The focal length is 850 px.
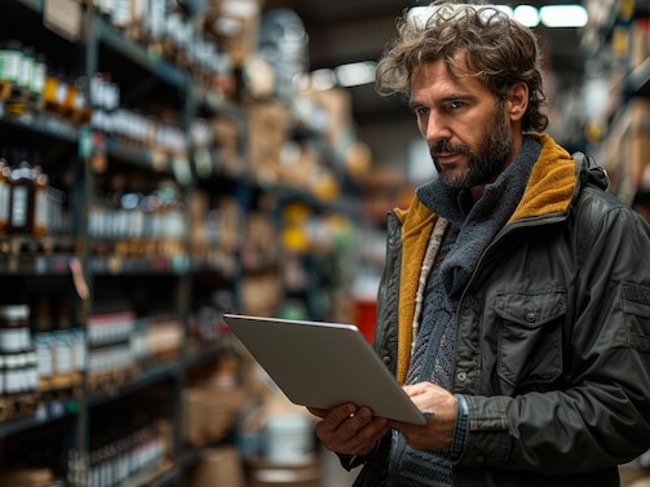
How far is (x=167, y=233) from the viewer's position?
171 inches

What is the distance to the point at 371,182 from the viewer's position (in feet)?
48.5

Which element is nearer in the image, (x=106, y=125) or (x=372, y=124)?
(x=106, y=125)

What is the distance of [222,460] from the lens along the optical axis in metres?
4.76

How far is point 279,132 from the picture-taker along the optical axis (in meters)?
6.71

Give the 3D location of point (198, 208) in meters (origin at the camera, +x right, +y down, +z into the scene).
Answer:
(-0.72, -0.20, 4.86)

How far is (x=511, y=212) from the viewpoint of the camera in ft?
6.02

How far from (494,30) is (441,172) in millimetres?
342

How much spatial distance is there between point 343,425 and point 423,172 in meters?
12.8

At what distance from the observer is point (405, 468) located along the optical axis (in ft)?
6.14

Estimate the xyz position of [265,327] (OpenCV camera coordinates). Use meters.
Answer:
(-0.12, 0.17, 1.72)

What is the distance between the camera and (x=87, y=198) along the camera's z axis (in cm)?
332

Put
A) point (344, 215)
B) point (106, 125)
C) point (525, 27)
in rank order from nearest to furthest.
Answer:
1. point (525, 27)
2. point (106, 125)
3. point (344, 215)

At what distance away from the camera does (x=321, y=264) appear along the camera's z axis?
32.8 ft

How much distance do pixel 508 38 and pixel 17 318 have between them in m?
1.79

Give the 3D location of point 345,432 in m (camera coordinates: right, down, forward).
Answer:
(0.04, 0.40, 1.80)

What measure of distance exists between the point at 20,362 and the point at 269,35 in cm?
565

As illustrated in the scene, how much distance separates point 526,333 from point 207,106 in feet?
13.0

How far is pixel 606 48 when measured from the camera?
6.40 m

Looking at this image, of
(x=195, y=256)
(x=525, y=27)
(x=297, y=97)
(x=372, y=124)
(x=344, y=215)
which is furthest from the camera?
(x=372, y=124)

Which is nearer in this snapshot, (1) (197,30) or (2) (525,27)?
(2) (525,27)

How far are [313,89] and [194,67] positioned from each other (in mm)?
3966

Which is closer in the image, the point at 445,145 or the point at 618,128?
the point at 445,145
